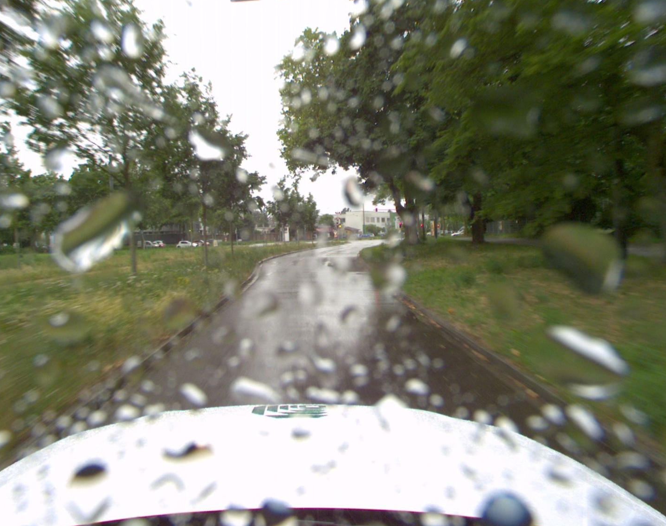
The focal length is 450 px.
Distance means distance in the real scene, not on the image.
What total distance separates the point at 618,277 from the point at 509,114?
150 inches

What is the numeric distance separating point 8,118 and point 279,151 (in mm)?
26025

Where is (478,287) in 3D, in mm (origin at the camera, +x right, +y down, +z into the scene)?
(2968, 474, 9908)

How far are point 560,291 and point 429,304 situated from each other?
225 cm

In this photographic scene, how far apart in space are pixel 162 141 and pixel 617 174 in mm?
10195

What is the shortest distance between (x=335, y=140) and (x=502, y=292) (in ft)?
42.8

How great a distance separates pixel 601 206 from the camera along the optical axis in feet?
105

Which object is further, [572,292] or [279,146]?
[279,146]

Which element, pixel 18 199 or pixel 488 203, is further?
pixel 18 199

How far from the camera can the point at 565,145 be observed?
1144cm

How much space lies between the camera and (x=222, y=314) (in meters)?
8.57

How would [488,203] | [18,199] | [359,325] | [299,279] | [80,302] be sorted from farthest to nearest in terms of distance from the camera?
1. [18,199]
2. [299,279]
3. [488,203]
4. [359,325]
5. [80,302]

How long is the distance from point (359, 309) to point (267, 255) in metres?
21.0

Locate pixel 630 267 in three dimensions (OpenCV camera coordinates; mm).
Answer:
(6080, 47, 10169)

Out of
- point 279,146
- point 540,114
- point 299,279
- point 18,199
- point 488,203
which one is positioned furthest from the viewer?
point 279,146

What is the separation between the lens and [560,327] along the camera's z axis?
6.44m

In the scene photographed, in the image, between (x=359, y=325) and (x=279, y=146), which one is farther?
(x=279, y=146)

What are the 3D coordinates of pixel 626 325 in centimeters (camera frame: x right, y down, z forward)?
(354, 73, 605)

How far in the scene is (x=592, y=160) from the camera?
954 centimetres

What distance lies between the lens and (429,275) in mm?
13367

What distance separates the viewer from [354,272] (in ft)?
61.6

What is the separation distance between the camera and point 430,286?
453 inches

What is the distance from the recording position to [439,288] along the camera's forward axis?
11.3 metres
